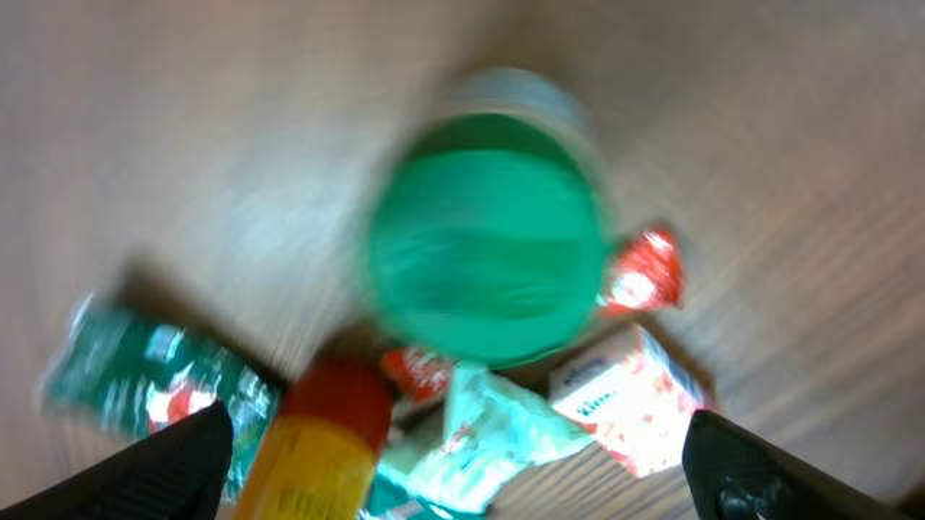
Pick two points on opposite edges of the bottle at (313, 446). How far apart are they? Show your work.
Actual size ~ 5.5 cm
Opposite edges: (269, 429), (375, 471)
Size in pixels = sqrt((375 - 269)**2 + (471 - 429)**2) = 114 px
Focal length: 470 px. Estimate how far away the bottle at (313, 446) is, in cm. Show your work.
Distance from the camera = focal length * actual size / size in pixels = 470 * 5.5 / 114 = 22.7 cm
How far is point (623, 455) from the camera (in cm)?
23.6
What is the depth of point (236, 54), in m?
0.180
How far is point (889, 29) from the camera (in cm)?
14.6
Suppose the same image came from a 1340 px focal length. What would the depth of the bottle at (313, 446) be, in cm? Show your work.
Distance from the camera = focal length * actual size / size in pixels = 1340 * 5.5 / 114 = 64.6 cm
